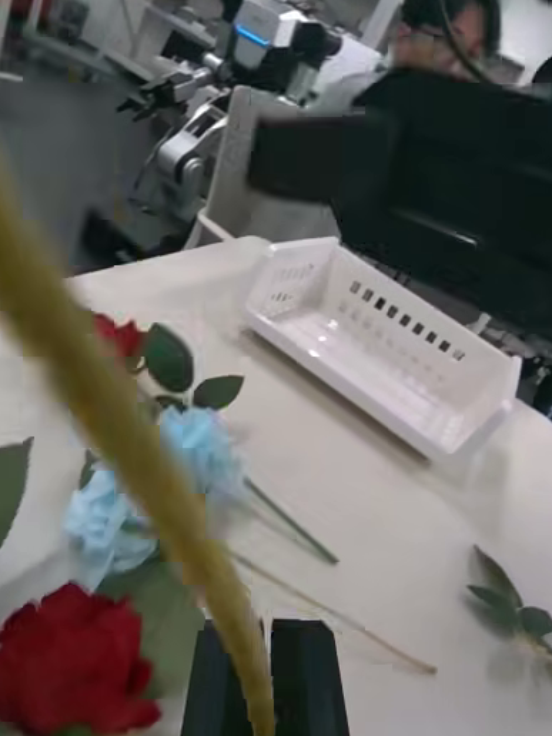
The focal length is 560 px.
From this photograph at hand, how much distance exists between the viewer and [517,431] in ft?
3.091

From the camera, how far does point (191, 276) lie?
842 millimetres

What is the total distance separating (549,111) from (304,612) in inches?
15.09

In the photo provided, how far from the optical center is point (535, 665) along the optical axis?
19.67 inches

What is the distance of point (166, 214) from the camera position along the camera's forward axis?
273.1cm

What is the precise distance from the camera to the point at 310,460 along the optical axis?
595 millimetres

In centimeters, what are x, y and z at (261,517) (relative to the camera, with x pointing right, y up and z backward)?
(-1.2, -13.0, -49.1)

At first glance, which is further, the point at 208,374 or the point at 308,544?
the point at 208,374

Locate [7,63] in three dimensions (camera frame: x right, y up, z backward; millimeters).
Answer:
(-2176, 2477, -4427)

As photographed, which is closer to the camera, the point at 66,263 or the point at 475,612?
the point at 475,612

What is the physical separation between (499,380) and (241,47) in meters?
1.890

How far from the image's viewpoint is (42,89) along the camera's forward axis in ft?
14.229

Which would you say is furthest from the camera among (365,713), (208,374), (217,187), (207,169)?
(207,169)

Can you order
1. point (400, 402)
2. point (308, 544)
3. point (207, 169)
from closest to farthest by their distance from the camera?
point (308, 544) < point (400, 402) < point (207, 169)

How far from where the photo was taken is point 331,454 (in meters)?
0.625

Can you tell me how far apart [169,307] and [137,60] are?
6.061m

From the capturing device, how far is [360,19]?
537.7 centimetres

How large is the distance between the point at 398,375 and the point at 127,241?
5.688 feet

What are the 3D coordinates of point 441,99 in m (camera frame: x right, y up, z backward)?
(0.048, 0.078, -0.159)

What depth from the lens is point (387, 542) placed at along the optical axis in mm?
544

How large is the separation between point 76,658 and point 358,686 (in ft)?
0.749

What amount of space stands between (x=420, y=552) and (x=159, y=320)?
0.397 meters

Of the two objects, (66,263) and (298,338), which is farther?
(66,263)
